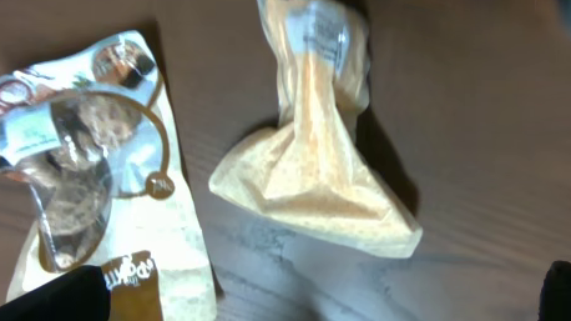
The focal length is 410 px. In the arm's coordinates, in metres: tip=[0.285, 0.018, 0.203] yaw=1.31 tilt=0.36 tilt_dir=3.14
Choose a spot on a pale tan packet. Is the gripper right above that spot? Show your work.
Pale tan packet: at (293, 175)
Where the gripper would land: (322, 170)
Gap right in the image: about -0.019 m
Gap up in the image: about -0.005 m
Image right, in the arm's axes = (cos(yaw), sin(yaw)) = (cos(1.31), sin(1.31)) = (0.258, 0.966)
Image up, in the arm's axes = (-sin(yaw), cos(yaw)) = (-0.966, 0.258)
Move = gap right * image right + gap up * image up = -0.019 * (0.258, 0.966) + (-0.005) * (-0.966, 0.258) = (0.000, -0.020) m
New position = tip + move = (0.285, 0.018) + (0.000, -0.020) = (0.285, -0.002) m
Length of the move = sqrt(0.000^2 + (-0.020)^2) = 0.02000 m
Lined up (within 0.02 m)? 0.02000 >= 0.02, so no
